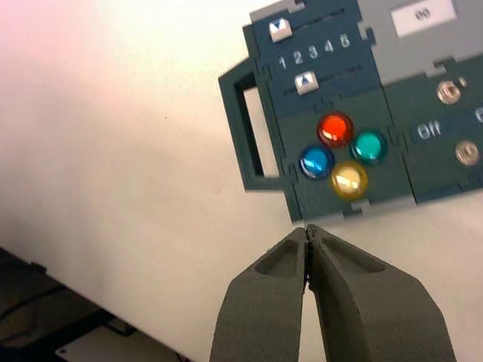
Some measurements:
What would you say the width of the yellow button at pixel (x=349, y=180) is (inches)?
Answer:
1.2 in
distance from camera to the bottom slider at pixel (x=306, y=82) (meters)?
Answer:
0.281 m
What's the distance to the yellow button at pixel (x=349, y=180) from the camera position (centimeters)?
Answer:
27.7 cm
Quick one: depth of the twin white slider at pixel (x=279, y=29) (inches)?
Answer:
11.3 in
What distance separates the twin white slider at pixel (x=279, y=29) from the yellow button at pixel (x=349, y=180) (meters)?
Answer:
0.150 m
